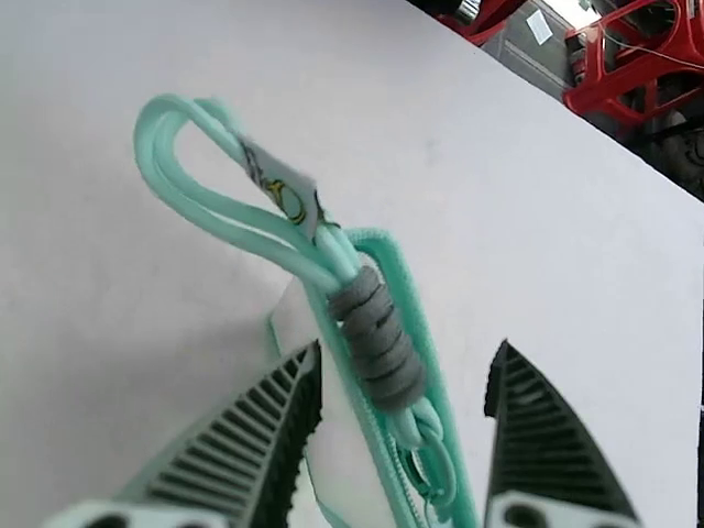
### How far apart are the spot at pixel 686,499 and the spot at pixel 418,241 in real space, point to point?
15.5 inches

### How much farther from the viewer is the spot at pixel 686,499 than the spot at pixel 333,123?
4.4 inches

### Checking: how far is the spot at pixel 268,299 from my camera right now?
13.4 inches

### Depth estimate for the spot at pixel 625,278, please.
20.2 inches

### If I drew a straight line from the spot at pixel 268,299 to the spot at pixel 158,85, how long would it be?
6.3 inches

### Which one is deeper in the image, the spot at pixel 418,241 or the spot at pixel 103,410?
the spot at pixel 418,241

